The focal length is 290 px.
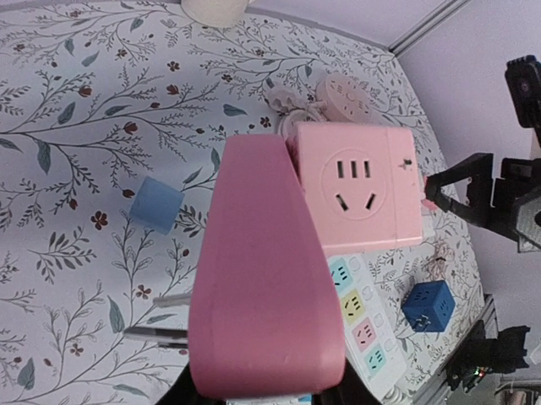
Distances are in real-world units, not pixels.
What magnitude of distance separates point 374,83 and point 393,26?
0.24 metres

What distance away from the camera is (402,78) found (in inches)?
25.08

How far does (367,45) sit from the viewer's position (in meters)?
0.60

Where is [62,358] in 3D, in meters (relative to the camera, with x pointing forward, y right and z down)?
(0.184, -0.184, 0.142)

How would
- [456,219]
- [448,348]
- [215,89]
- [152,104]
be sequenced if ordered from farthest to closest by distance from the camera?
[456,219], [448,348], [215,89], [152,104]

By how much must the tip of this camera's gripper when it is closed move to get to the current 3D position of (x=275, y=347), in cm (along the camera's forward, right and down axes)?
(-4.6, 0.1, -2.5)

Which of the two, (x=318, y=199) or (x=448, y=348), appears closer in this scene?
(x=318, y=199)

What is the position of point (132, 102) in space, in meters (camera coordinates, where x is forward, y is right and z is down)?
(0.289, -0.154, -0.109)

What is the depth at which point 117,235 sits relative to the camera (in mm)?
246

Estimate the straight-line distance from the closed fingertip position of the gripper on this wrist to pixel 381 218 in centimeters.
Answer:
6.9

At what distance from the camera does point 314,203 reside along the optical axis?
11.4 cm

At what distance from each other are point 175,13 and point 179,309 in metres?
0.40

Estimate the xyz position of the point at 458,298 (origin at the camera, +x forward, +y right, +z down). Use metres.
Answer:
(0.486, 0.396, 0.207)

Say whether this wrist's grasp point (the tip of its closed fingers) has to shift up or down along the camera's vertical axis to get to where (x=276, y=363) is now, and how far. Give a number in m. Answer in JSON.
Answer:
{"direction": "up", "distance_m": 0.021}

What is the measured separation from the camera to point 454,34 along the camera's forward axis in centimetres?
55.6

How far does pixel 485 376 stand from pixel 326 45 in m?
0.86

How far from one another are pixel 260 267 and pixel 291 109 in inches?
14.31

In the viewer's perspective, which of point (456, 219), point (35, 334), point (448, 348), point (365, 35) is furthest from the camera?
point (365, 35)

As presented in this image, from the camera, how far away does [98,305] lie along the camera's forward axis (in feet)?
0.71

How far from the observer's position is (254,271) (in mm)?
61

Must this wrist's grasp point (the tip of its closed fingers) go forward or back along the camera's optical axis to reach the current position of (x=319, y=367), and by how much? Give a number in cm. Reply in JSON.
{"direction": "back", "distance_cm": 4.4}

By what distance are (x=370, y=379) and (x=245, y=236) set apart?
0.34m

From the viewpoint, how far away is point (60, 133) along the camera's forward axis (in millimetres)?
240

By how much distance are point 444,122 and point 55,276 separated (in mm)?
838

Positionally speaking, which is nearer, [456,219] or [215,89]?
[215,89]

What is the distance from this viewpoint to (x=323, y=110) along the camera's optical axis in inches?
16.61

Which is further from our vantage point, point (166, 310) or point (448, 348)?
point (448, 348)
